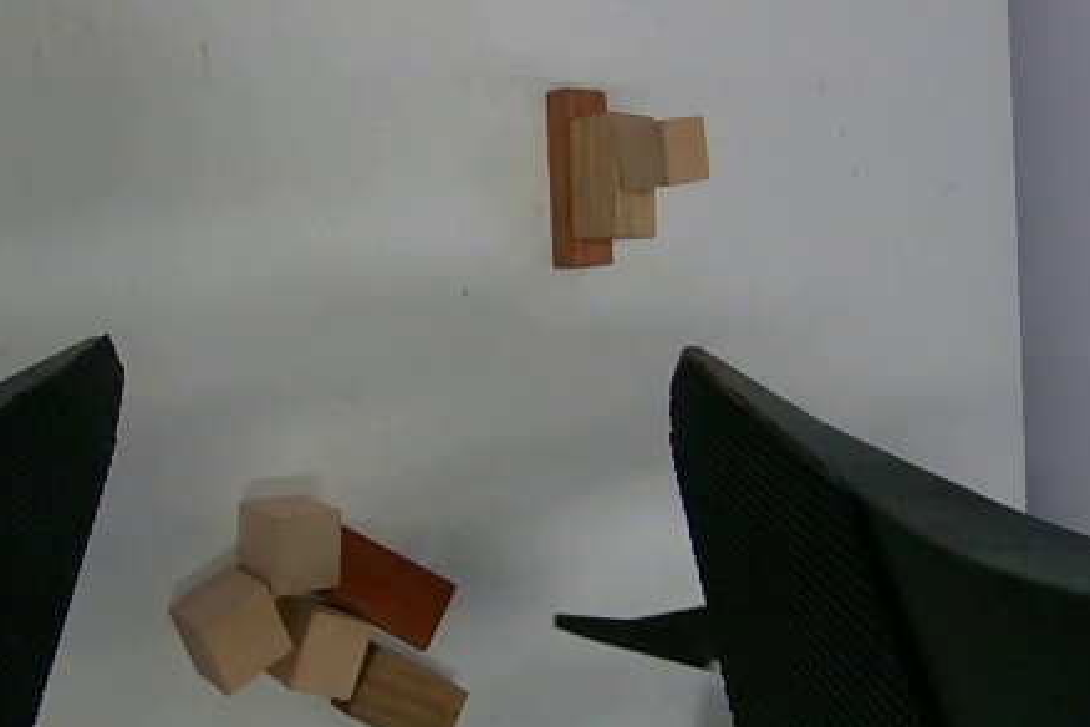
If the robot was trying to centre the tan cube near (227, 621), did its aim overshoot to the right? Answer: yes
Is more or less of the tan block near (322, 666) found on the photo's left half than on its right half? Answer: more
